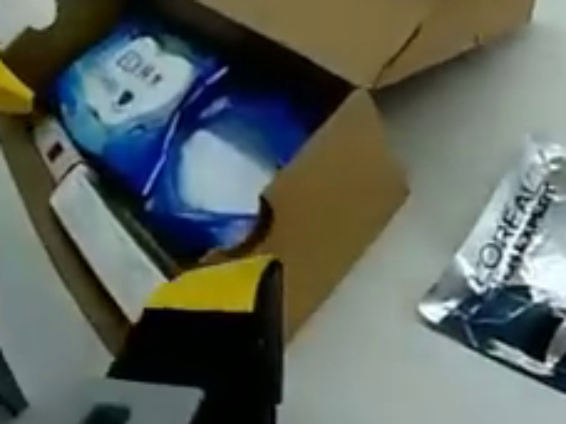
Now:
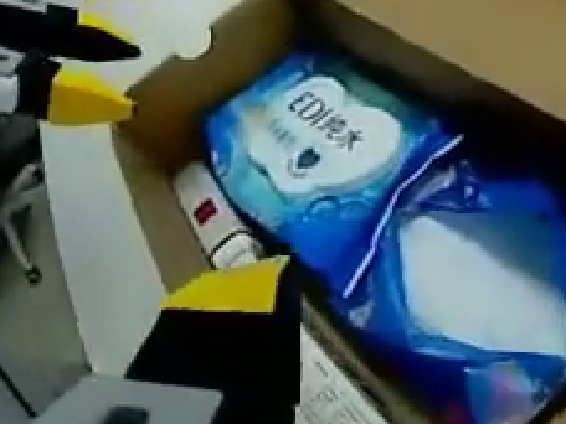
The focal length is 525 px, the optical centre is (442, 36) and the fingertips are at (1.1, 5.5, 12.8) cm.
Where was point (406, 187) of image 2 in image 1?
[187, 108]
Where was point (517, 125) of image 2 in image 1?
[269, 56]
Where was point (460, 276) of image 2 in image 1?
[218, 168]
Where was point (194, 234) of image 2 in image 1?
[47, 169]
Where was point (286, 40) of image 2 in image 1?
[117, 10]
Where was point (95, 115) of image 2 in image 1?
out of view
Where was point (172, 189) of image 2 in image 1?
[31, 139]
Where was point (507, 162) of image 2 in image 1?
[260, 85]
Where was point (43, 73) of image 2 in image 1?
out of view
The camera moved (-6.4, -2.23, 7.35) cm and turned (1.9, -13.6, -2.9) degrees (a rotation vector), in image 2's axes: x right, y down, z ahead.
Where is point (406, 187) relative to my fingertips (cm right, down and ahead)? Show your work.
Same point in image 1: (187, 108)
Lens distortion: too large to triangulate
Depth ~ 22.9 cm
Right of the camera ~ -1.6 cm
Down from the camera ~ 6.8 cm
From the fingertips = (right, down, depth) - fingertips = (-1.6, 6.8, 22.9) - (1.1, 5.5, 12.8) = (-2.7, 1.3, 10.1) cm
Is that point where the fingertips would close? no
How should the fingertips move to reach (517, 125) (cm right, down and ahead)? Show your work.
Same point in image 1: (269, 56)
Lens distortion: too large to triangulate
Depth ~ 20.7 cm
Right of the camera = (x - centre x) * depth / focal length = (517 - 442) * 20.7 / 525 = 3.0 cm
Down from the camera = (y - centre y) * depth / focal length = (125 - 36) * 20.7 / 525 = 3.5 cm
From the fingertips = (right, down, depth) - fingertips = (3.0, 3.5, 20.7) - (1.1, 5.5, 12.8) = (1.9, -2.0, 7.9) cm
Is that point where the fingertips would close? no
